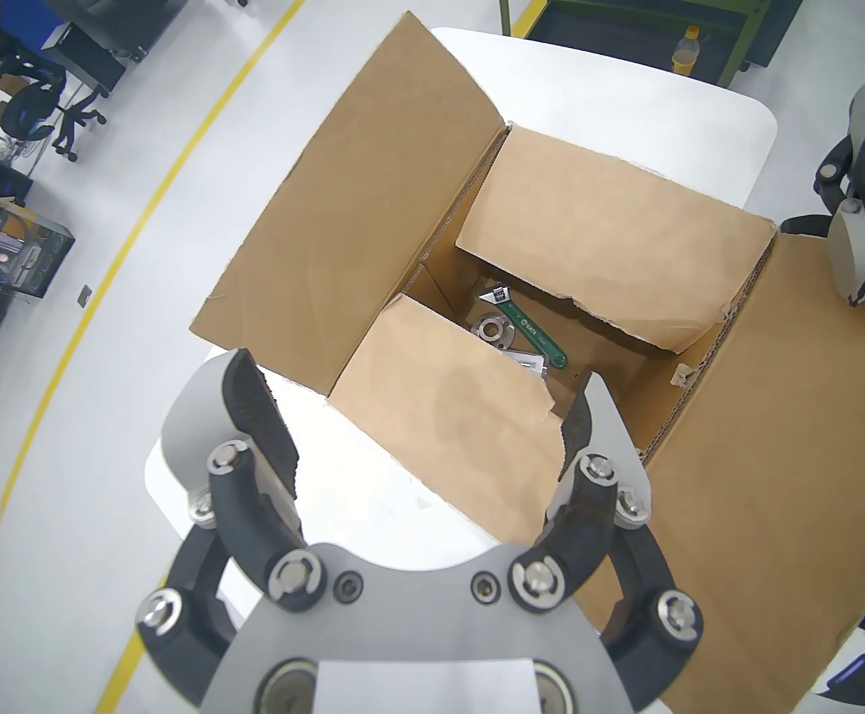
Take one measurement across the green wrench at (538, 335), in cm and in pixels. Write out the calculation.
Real size ~ 13.5 cm
Edges: (488, 288), (567, 362)
Size in the image = sqrt((567 - 488)**2 + (362 - 288)**2) = 108 px
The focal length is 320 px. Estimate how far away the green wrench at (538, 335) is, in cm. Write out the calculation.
Depth = focal length * real size / size in the image = 320 * 13.5 / 108 = 40.0 cm
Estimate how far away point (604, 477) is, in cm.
8.1
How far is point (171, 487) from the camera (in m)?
0.527
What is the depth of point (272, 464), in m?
0.091
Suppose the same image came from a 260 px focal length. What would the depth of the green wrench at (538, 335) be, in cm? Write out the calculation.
Depth = focal length * real size / size in the image = 260 * 13.5 / 108 = 32.5 cm
